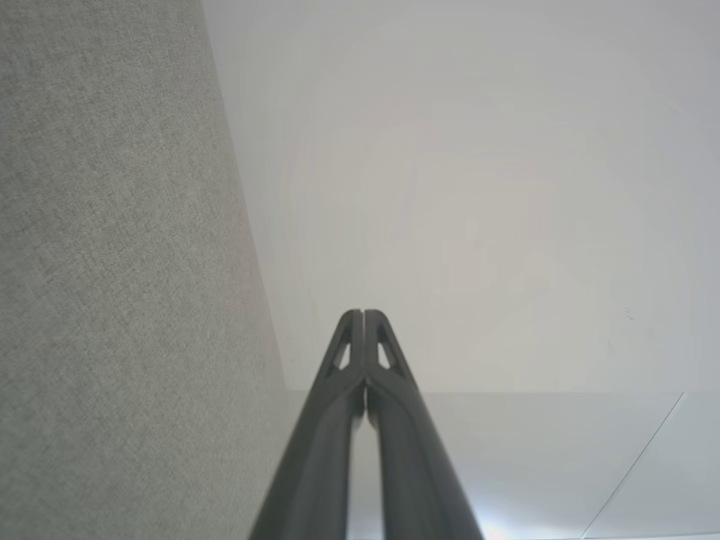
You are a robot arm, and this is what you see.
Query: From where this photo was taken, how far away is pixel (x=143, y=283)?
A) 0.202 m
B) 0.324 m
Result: A
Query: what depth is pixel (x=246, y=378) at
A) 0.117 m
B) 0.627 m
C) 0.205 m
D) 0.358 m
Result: D
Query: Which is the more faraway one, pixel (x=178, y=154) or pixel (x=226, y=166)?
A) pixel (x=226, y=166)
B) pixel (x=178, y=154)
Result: A
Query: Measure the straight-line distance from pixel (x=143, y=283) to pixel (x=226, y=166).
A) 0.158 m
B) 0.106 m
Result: A
